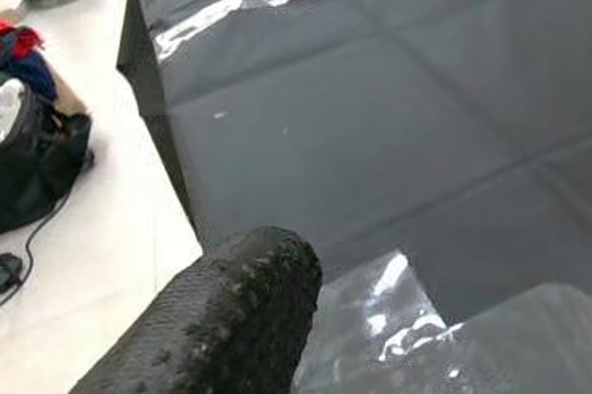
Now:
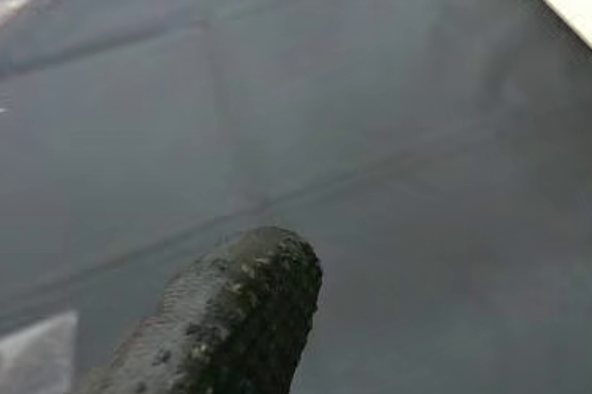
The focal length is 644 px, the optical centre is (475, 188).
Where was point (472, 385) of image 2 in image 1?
out of view
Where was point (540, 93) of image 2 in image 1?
out of view
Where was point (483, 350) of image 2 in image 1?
out of view
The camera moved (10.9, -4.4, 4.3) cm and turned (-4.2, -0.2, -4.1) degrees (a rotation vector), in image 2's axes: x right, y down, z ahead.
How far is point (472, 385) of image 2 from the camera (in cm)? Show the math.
In image 1: out of view, so can't triangulate
Depth ≈ 20.4 cm
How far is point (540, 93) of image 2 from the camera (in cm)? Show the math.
In image 1: out of view, so can't triangulate
Depth ≈ 31.1 cm
